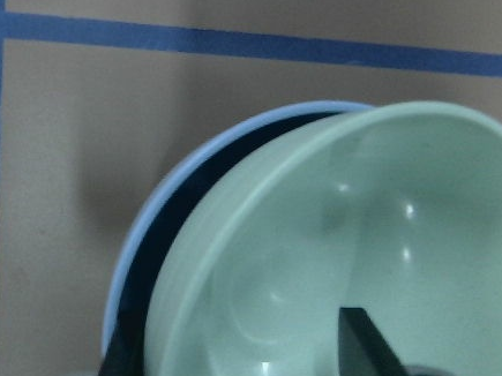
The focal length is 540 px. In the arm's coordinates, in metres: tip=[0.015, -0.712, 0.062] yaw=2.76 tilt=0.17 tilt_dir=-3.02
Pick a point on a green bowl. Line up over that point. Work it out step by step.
Green bowl: pixel (410, 212)
Spot straight below the gripper: (229, 317)
Error right in the image ≈ 0.062 m
Error up in the image ≈ 0.033 m
Image right, in the arm's axes = (cos(yaw), sin(yaw)) = (cos(2.76), sin(2.76)) = (-0.928, 0.372)
Image up, in the arm's axes = (-sin(yaw), cos(yaw)) = (-0.372, -0.928)
Move = error right × image right + error up × image up = 0.062 × (-0.928, 0.372) + 0.033 × (-0.372, -0.928) = (-0.070, -0.008) m
Goal = tip + move = (0.015, -0.712) + (-0.070, -0.008) = (-0.055, -0.720) m
Length of the move = √((-0.070)² + (-0.008)²) = 0.070 m
Already lined up (within 0.02 m)? 0.070 ≥ 0.02, so no
